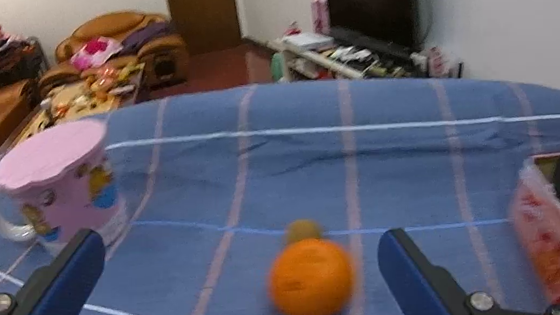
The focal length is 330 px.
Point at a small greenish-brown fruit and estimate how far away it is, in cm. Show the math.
Pixel: (304, 232)
Endpoints: (285, 234), (320, 226)
Size in the image = sqrt((320 - 285)^2 + (234 - 226)^2) = 36 px
Physical size: about 2.3 cm
Depth = focal length * physical size / size in the image = 330 * 2.3 / 36 = 21.1 cm
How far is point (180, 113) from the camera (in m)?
0.321
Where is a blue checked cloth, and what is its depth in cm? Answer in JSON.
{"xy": [250, 158], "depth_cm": 28.1}
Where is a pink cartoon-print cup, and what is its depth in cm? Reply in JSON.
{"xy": [60, 190], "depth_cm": 19.9}
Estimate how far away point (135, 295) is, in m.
0.190
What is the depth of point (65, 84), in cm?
287.6
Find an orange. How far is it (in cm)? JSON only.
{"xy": [312, 280], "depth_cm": 15.0}
